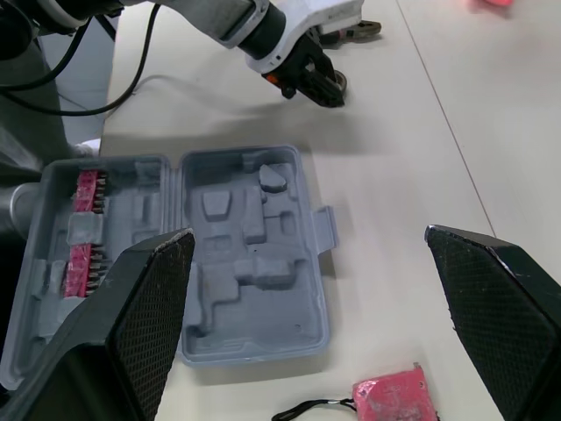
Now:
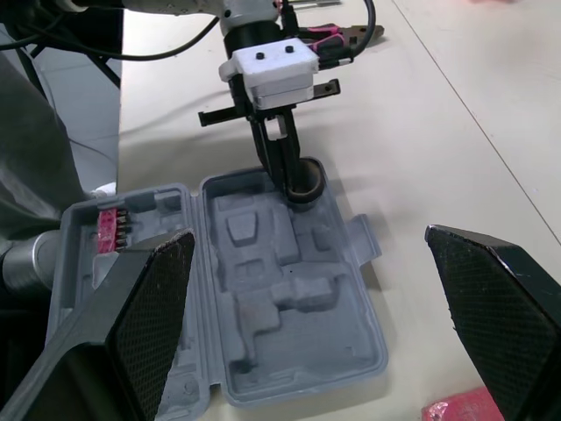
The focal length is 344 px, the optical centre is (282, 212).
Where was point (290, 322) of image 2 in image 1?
[248, 296]
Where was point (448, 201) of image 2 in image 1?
[411, 203]
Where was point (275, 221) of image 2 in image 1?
[247, 202]
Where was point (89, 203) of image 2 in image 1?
[72, 161]
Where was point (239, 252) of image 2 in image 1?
[210, 226]
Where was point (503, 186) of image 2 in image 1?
[464, 196]
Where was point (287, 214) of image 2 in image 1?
[259, 196]
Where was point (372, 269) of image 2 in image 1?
[330, 257]
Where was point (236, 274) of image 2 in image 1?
[204, 247]
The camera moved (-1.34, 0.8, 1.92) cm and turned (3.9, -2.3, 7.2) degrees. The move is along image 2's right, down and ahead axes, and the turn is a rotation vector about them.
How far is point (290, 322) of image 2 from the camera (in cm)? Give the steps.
In image 1: (248, 296)
Lens distortion: small
Without the rotation = (248, 296) rotated by (-3.9, 2.3, -7.2) degrees = (274, 324)
Shift in x = 274 - 290 = -16 px
Pixels from centre = 274 - 282 = -8 px
Depth = (focal length * move right - pixels from centre * move ahead) / shift = (344 * (-1.34) - (-8) * 1.92) / (-16) = (-460.96 - (-15.36)) / (-16) = -445.6 / (-16) = 27.9 cm
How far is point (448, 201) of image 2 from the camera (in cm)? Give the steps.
In image 1: (411, 203)
Lens distortion: small
Without the rotation = (411, 203) rotated by (-3.9, 2.3, -7.2) degrees = (426, 209)
Shift in x = 426 - 448 = -22 px
Pixels from centre = 426 - 282 = 144 px
Depth = (focal length * move right - pixels from centre * move ahead) / shift = (344 * (-1.34) - 144 * 1.92) / (-22) = (-460.96 - 276.48) / (-22) = -737.44 / (-22) = 33.5 cm
